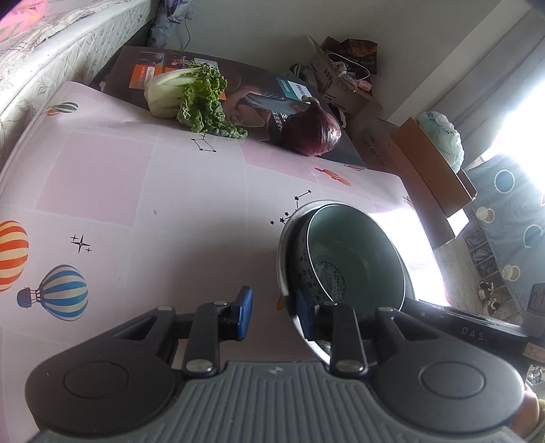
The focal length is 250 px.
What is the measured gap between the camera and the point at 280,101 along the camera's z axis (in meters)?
0.52

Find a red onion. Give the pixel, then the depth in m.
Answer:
[313,131], 0.390 m

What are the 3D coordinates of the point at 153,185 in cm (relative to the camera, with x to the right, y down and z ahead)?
(-11.4, -4.5, 21.7)

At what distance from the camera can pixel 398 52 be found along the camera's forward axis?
109.8cm

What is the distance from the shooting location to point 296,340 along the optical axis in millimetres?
207

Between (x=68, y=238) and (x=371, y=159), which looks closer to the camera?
(x=68, y=238)

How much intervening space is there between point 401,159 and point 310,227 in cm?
83.1

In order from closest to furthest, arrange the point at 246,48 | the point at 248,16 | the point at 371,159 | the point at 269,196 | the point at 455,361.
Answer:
1. the point at 455,361
2. the point at 269,196
3. the point at 371,159
4. the point at 248,16
5. the point at 246,48

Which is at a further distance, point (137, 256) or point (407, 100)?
point (407, 100)

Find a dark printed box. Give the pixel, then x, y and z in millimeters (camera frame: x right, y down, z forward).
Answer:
(258, 85), at (-37, -346, 523)

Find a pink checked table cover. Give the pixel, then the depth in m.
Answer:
(143, 190), 0.209 m

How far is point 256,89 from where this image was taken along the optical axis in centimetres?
50.6

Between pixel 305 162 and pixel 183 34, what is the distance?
1.49m

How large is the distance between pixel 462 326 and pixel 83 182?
13.68 inches

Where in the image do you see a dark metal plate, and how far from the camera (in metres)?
(284,238), 0.196 metres

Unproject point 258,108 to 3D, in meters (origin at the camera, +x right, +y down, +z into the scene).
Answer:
(-0.032, -0.248, 0.465)

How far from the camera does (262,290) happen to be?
0.22 meters

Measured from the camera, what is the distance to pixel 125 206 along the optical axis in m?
0.19

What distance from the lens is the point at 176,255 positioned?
19.7 centimetres

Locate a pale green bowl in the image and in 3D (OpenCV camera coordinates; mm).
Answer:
(354, 262), at (79, 29, 244)

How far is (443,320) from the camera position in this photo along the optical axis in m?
0.16

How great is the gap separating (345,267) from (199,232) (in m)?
0.14

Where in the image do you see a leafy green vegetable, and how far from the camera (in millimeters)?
(191, 99), 297 millimeters
